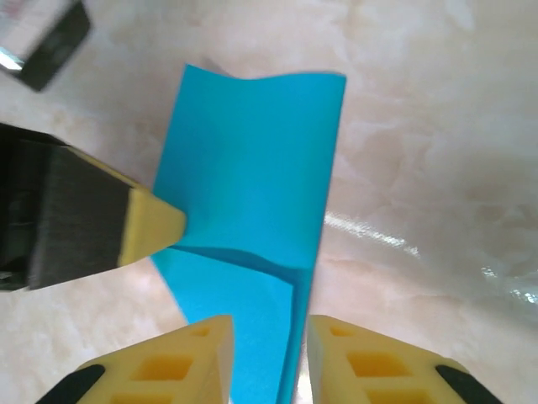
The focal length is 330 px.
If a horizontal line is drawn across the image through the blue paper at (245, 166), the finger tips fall below it.
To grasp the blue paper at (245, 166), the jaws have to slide left.
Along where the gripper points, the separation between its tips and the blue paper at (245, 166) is 10.2 centimeters.
